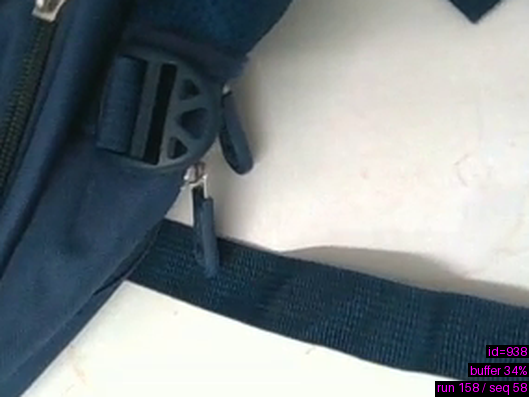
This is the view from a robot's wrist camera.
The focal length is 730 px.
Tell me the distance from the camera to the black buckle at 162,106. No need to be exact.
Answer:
0.19 m
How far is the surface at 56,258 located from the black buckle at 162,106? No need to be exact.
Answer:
0.05 m
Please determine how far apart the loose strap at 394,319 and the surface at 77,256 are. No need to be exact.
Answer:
0.09 m
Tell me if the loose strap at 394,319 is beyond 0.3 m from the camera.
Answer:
no
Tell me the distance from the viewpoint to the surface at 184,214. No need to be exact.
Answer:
0.24 m
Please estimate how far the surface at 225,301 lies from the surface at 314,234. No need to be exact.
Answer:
0.04 m
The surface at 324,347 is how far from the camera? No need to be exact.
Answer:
0.23 m
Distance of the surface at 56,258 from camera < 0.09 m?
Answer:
no
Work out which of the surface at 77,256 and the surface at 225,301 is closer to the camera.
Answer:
the surface at 77,256
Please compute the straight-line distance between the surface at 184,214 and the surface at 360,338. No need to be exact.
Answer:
0.07 m
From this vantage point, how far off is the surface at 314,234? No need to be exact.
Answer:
0.23 m
